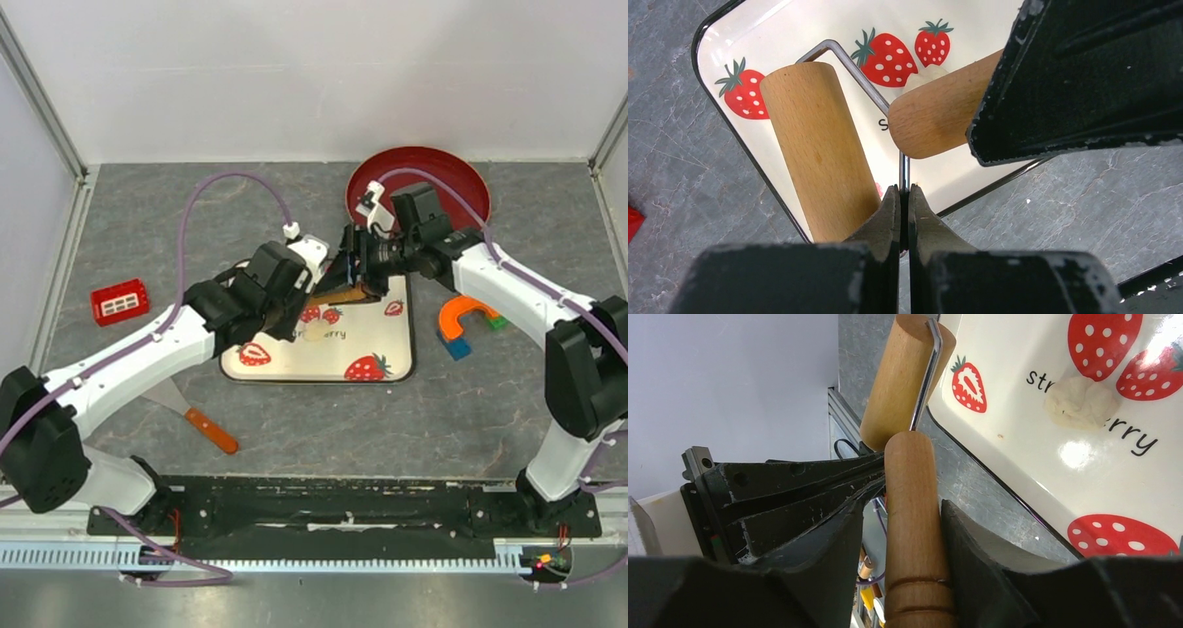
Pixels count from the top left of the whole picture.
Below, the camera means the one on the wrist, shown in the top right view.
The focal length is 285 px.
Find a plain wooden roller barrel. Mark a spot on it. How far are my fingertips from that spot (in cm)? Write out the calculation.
Where the fingertips would meet: pixel (906, 193), depth ≈ 14.9 cm
Plain wooden roller barrel: pixel (821, 150), depth ≈ 13.2 cm
Ahead = object depth - fingertip depth = 13.2 - 14.9 = -1.7 cm
Right of the fingertips ≈ -3.9 cm
Down from the fingertips ≈ -2.2 cm
Total distance = sqrt(ahead^2 + right^2 + down^2) = sqrt((-1.7)^2 + (-3.9)^2 + (-2.2)^2) = 4.8 cm
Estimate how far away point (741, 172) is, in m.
0.291
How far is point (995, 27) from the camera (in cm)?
25.3
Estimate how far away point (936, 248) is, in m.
0.074
